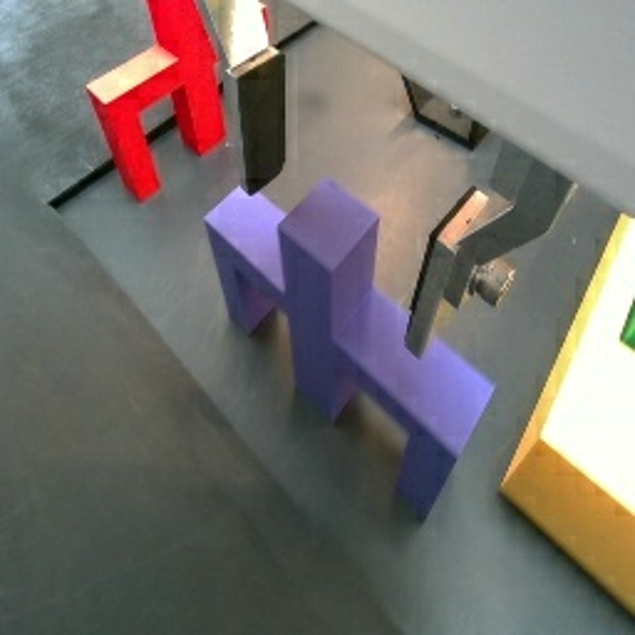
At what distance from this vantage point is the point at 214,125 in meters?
0.347

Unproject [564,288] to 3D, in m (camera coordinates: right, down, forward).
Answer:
(0.176, -0.016, 0.267)

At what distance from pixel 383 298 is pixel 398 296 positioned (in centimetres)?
9.1

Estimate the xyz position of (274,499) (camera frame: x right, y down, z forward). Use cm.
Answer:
(-1.7, 6.6, 18.8)

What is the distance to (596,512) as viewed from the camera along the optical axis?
6.28 inches

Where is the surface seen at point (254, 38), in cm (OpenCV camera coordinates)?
(-1.8, -6.7, 12.2)

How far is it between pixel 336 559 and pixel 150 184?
26.5cm

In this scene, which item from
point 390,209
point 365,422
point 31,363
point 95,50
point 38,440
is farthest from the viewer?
point 95,50

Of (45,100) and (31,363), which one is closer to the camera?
(31,363)

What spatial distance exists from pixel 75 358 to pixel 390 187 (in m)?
0.245

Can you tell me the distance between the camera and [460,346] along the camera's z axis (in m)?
0.249

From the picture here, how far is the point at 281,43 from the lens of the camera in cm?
43.3

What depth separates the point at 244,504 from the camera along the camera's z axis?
174 mm

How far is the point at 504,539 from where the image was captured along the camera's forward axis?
0.639 feet

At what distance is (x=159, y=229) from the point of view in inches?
12.11

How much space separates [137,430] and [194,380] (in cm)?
7.3

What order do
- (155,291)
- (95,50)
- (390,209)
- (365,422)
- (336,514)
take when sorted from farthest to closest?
1. (95,50)
2. (390,209)
3. (155,291)
4. (365,422)
5. (336,514)

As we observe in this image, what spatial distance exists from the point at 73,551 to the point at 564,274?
1.004 ft

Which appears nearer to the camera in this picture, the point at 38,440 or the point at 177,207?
the point at 38,440

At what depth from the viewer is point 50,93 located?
319 mm

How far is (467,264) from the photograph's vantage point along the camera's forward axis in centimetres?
10.9

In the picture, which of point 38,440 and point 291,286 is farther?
point 291,286

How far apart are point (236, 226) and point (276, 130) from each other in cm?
7.5
